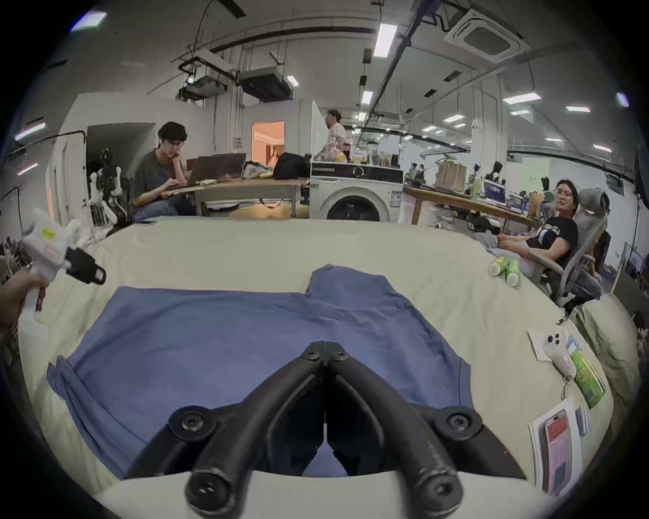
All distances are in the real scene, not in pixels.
point (457, 258) → point (303, 239) length: 0.521 m
less depth (point (343, 272) vs point (205, 339)): Point (205, 339)
point (382, 157) range from camera: 1.145 m
sensor-to-point (303, 239) distance: 0.626 m
point (457, 258) depth from viewpoint: 0.541 m
closer to camera (point (456, 386) vs point (270, 122)): Point (456, 386)
